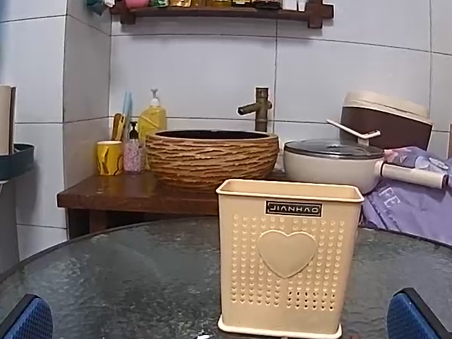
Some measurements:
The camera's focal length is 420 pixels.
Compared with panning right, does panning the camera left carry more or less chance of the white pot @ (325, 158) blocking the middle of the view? less
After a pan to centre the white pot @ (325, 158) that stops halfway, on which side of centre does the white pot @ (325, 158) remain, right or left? right
